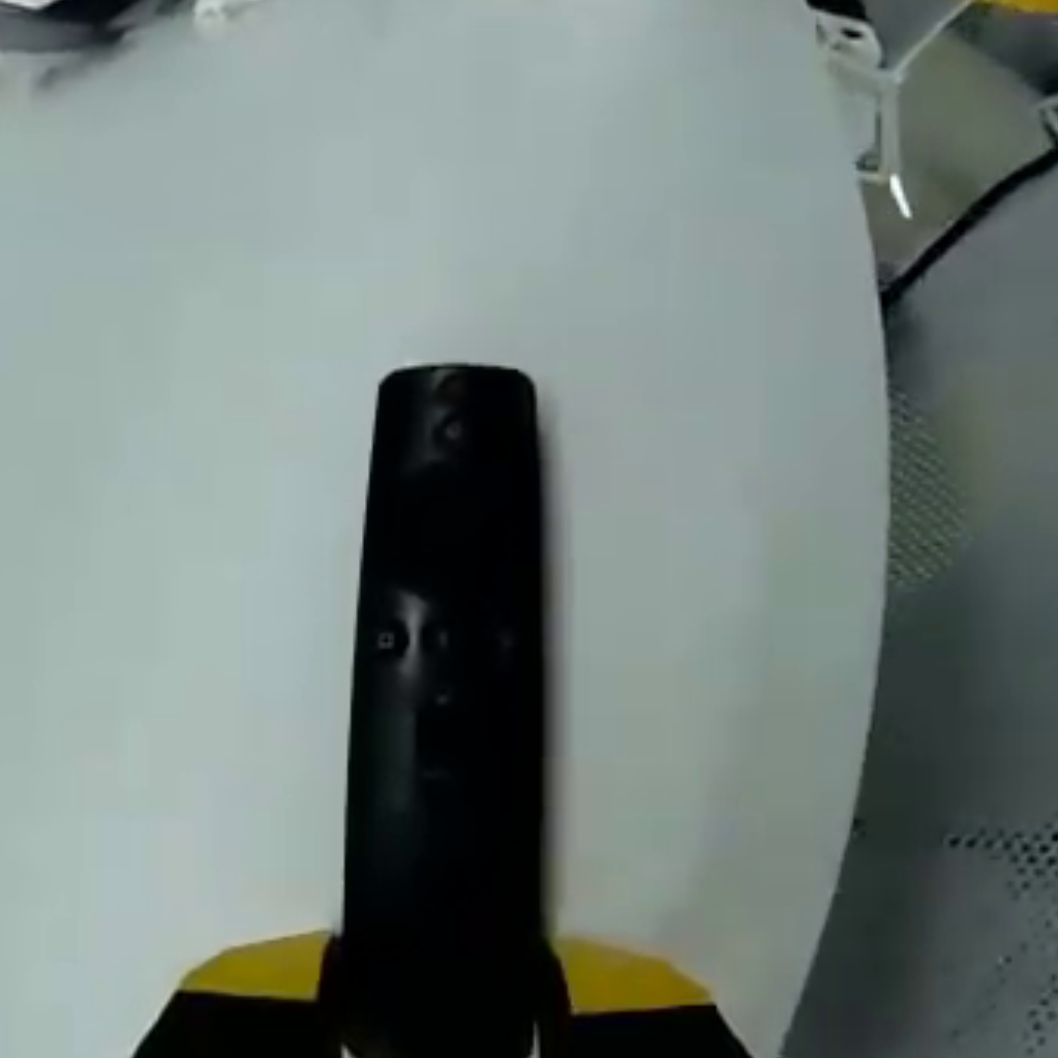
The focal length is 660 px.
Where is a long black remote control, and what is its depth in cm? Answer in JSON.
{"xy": [442, 954], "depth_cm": 10.3}
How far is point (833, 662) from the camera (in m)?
0.135
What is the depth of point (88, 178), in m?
0.206
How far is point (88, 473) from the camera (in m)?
0.158
